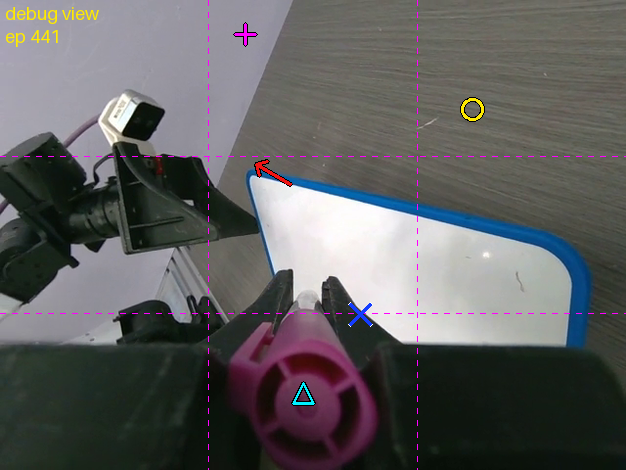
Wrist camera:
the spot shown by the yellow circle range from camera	0.362 m.
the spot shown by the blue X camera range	0.099 m.
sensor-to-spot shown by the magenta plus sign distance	0.718 m.
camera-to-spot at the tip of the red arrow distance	0.654 m.
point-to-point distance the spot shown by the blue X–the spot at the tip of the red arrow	0.584 m.
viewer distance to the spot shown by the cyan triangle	0.051 m.
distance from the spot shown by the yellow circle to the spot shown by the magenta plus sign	0.520 m.
